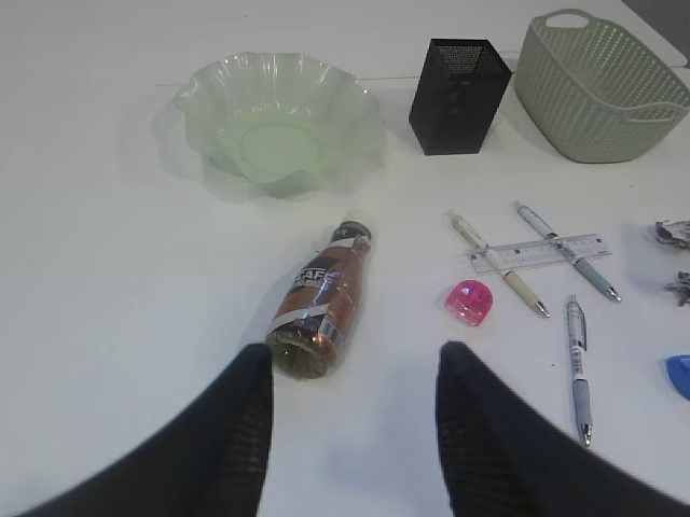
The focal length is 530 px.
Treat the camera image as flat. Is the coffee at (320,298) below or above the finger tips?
above
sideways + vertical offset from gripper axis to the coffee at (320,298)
left by 0.023 m, down by 0.115 m
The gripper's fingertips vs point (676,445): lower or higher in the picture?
higher
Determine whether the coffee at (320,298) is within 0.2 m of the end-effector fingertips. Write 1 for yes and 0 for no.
0
